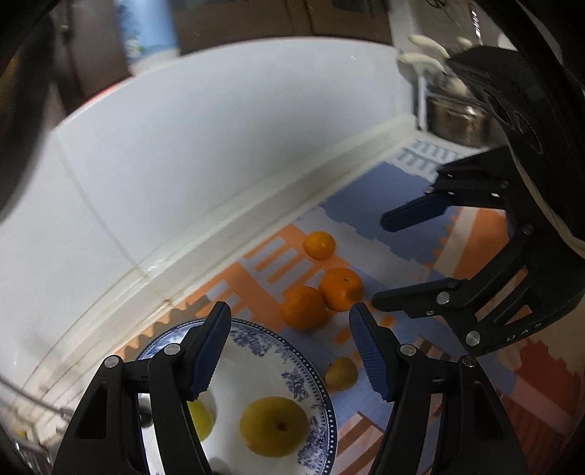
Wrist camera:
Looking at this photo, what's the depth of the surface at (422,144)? Approx. 42.1 centimetres
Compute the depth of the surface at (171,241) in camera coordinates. Approx. 24.0 centimetres
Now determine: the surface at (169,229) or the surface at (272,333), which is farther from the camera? The surface at (169,229)
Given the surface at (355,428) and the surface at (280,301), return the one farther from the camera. The surface at (280,301)
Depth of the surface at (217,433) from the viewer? Approx. 13.5 centimetres
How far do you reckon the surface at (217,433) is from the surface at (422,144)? Approx. 61.9 centimetres
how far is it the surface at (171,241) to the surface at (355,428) Approx. 26.6 centimetres
